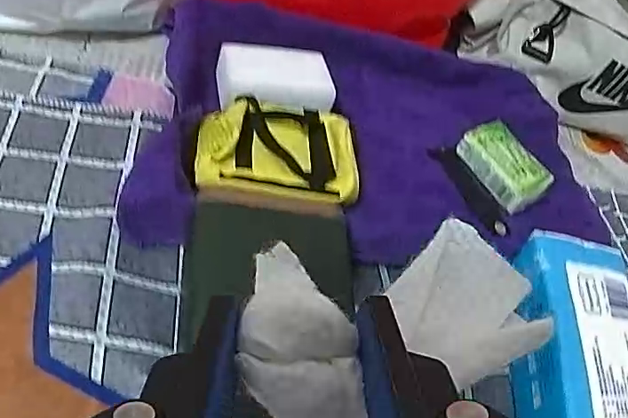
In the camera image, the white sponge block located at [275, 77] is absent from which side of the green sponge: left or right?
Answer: right
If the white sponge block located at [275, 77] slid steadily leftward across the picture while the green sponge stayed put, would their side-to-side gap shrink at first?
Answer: no
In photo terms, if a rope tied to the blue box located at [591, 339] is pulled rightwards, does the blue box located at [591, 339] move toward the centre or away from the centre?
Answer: away from the centre
